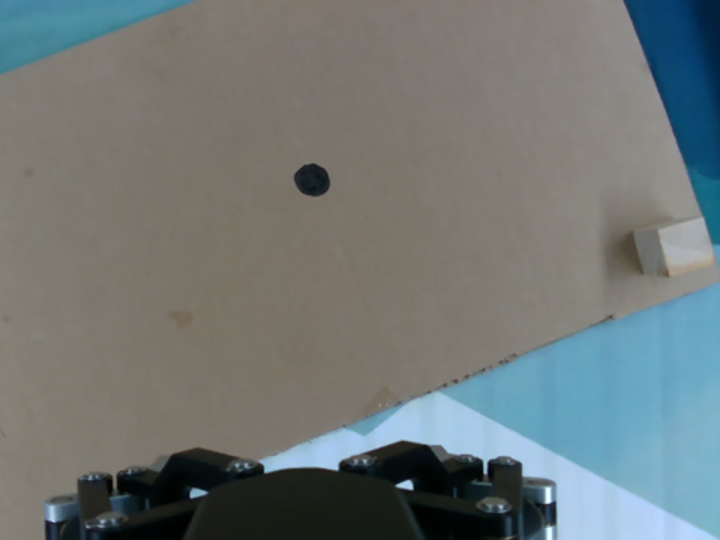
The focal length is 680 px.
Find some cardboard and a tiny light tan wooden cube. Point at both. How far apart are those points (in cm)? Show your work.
Cardboard: pixel (165, 306), depth ≈ 44.2 cm
Tiny light tan wooden cube: pixel (675, 246), depth ≈ 41.7 cm
Difference across the image ≈ 32.0 cm
Depth difference = 44.2 - 41.7 = 2.5 cm
Straight-line distance = sqrt(difference across the image^2 + depth difference^2) = sqrt(32.0^2 + 2.5^2) = 32.1 cm
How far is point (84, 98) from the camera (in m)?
0.440
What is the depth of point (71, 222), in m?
0.440
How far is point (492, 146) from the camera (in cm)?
44.4
